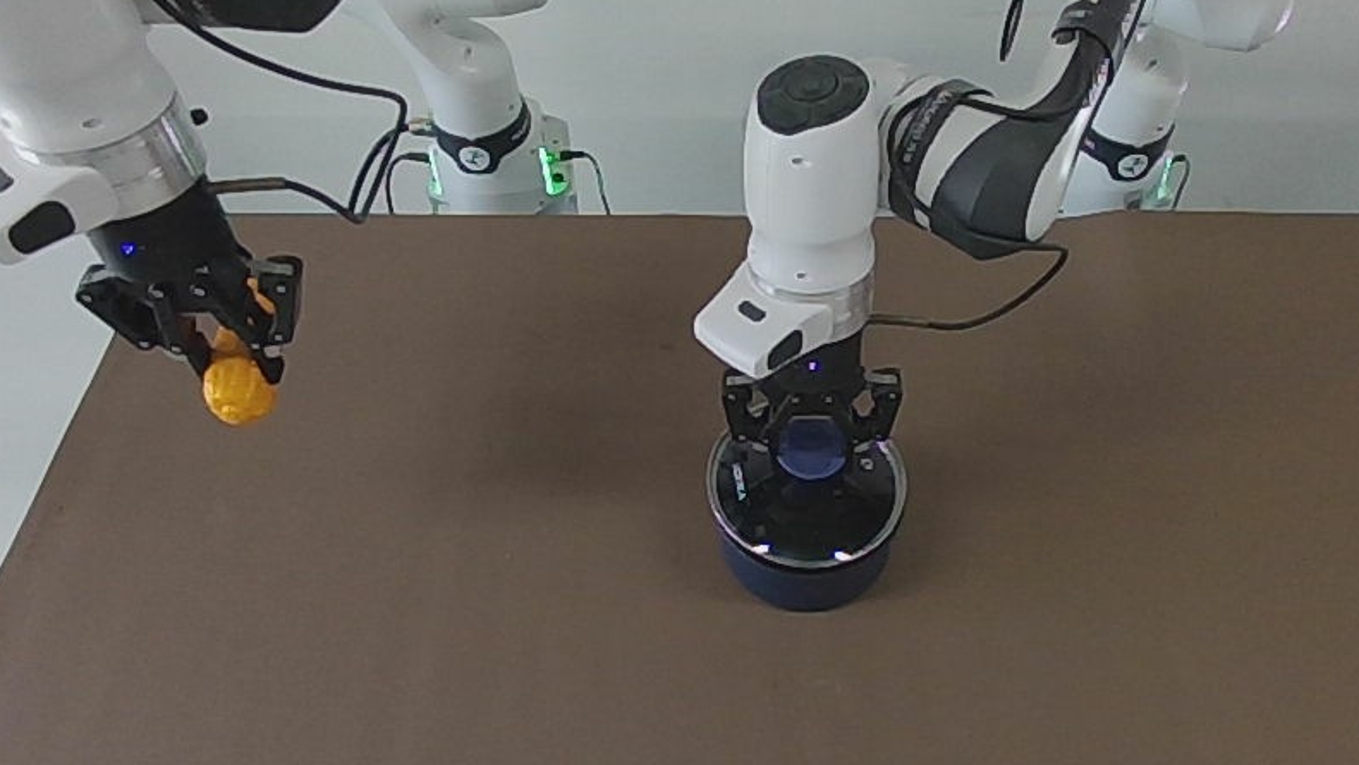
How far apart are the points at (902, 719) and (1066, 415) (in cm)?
37.0
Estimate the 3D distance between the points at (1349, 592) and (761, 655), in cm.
53.9
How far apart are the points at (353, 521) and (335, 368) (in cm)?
19.5
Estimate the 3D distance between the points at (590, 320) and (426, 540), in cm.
29.9
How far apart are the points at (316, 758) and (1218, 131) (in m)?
1.800
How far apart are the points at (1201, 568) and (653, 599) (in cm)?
50.5
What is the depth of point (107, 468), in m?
1.022
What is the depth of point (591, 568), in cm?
97.1
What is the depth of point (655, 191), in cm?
205.6
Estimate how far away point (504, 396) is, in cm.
108.3
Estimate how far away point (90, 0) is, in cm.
51.4
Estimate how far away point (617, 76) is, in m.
1.844
